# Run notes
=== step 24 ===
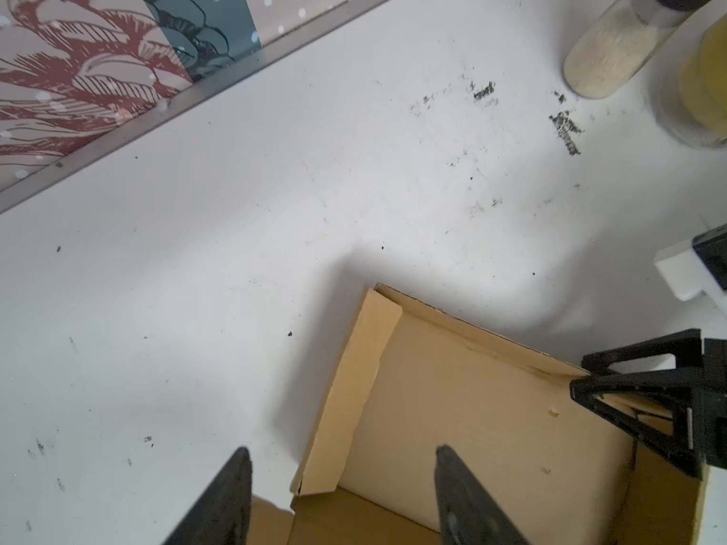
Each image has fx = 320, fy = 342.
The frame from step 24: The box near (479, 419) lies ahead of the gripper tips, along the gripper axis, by 14.2 cm.
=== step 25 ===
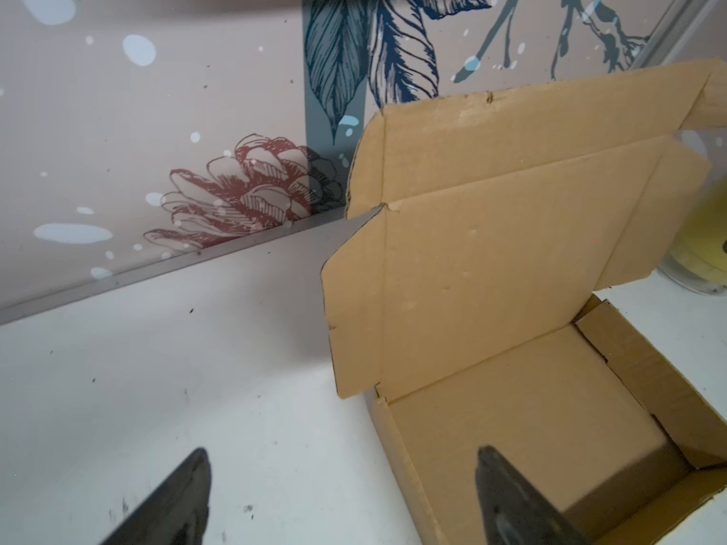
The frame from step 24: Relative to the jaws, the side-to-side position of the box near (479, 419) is 12.7 cm right.
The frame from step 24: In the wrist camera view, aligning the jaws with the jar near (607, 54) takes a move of 25.0 cm right and 12.8 cm up.
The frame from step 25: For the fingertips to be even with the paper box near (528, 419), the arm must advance 16.5 cm.
